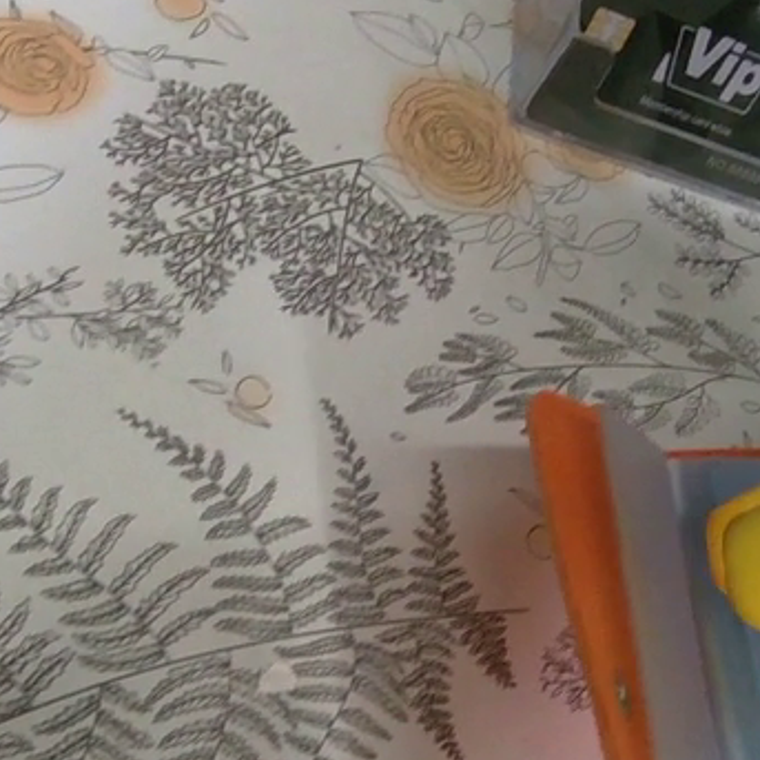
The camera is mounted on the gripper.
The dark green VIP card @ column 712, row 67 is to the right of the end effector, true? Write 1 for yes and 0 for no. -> 1
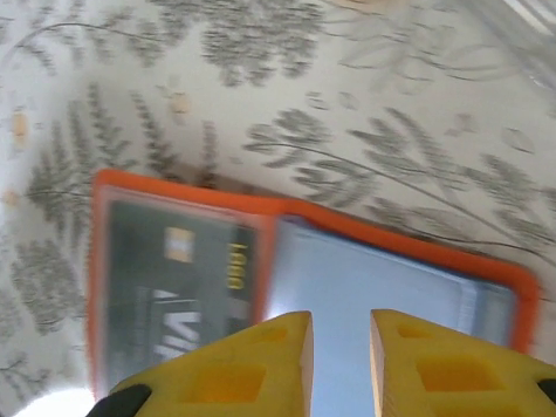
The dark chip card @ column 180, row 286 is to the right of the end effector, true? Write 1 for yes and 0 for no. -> 0
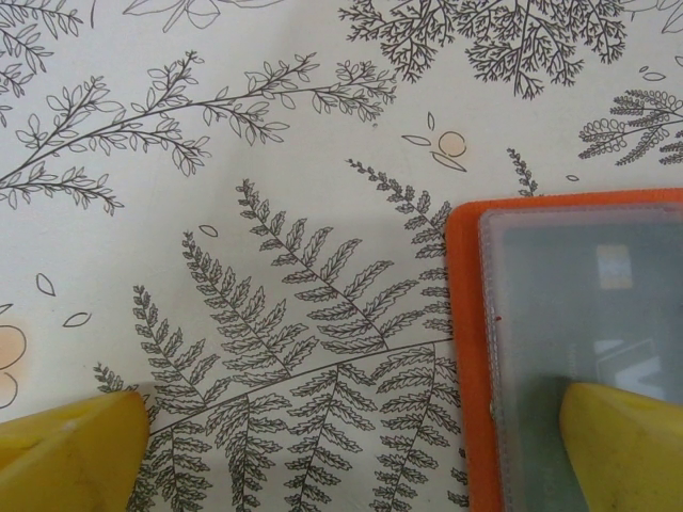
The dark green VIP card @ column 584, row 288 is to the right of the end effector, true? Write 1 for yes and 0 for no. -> 1
